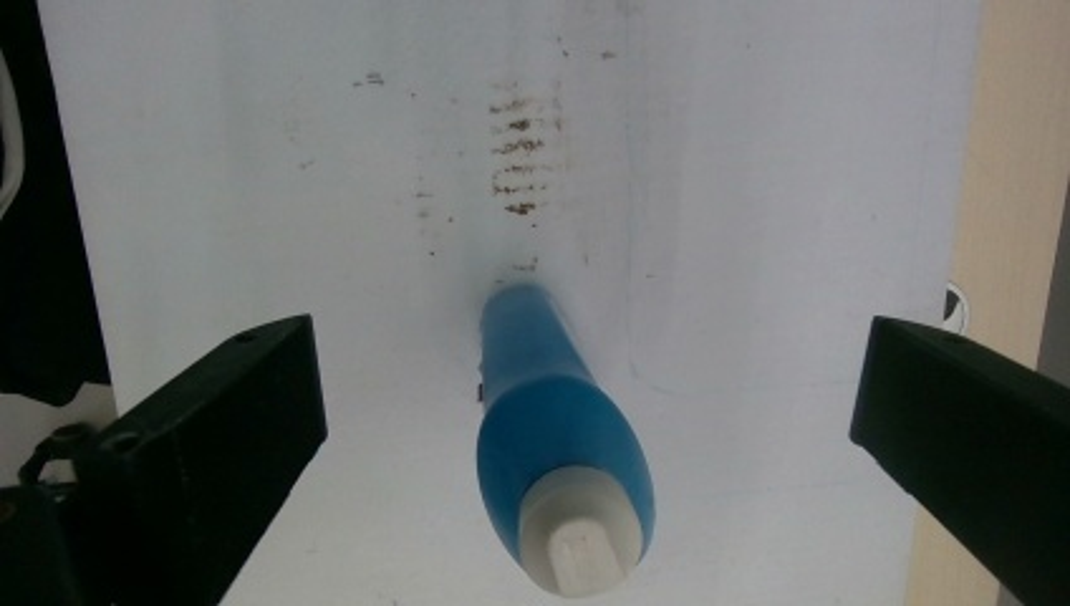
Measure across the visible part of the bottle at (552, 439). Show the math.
True span ≈ 4.8 cm
Endpoints: (477, 477), (617, 407)
Span in the image = √((617 - 477)² + (477 - 407)²) = 157 px
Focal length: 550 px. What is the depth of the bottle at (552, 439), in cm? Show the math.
Depth = focal length × true span / span in the image = 550 × 4.8 / 157 = 16.8 cm
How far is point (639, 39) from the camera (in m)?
0.296
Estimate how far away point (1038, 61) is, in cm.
32.1
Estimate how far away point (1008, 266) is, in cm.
34.7
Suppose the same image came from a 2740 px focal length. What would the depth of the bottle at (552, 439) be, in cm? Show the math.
Depth = focal length × true span / span in the image = 2740 × 4.8 / 157 = 83.8 cm
